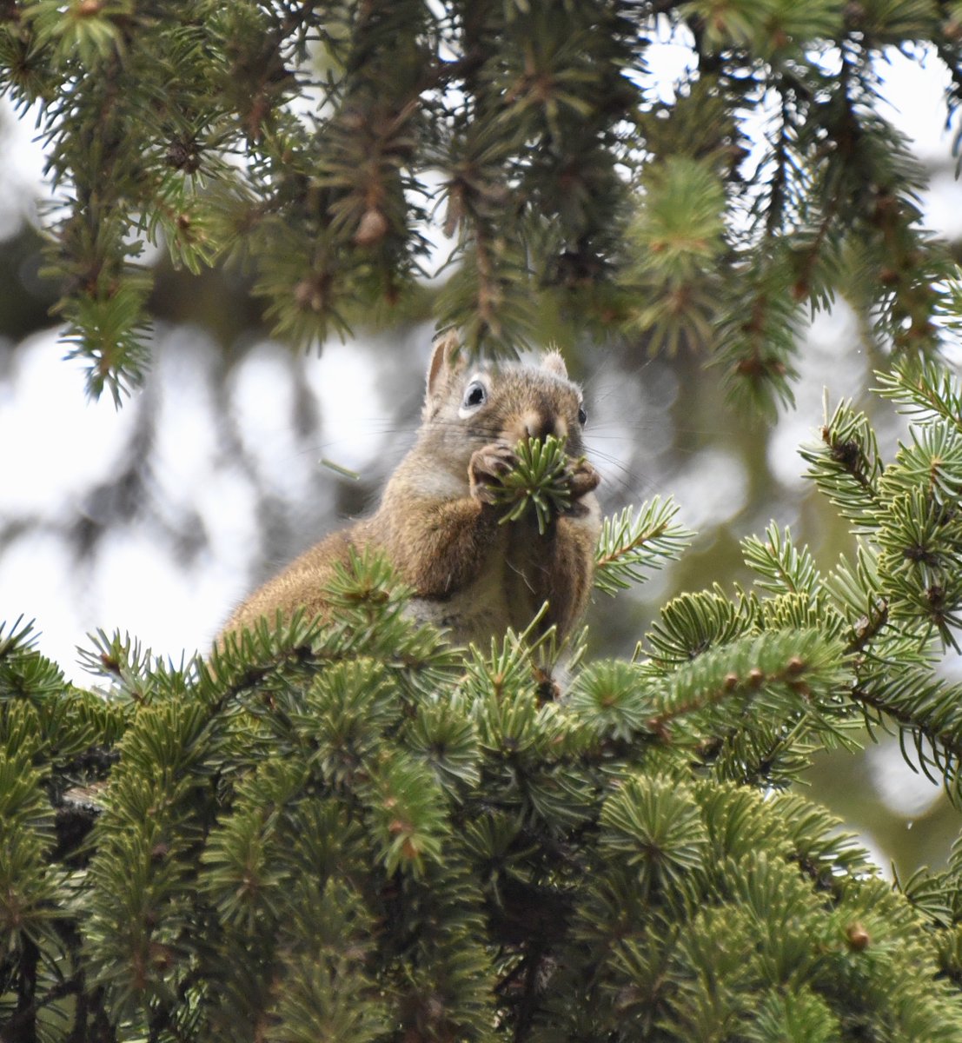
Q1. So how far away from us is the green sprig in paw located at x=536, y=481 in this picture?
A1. 0.481 meters

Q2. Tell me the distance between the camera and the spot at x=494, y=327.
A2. 0.377 meters

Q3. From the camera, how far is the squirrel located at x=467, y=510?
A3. 0.634 meters

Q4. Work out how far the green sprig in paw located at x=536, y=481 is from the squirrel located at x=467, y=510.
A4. 0.155 meters

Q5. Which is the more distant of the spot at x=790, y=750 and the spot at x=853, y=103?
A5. the spot at x=790, y=750

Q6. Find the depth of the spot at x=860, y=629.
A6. 0.486 meters

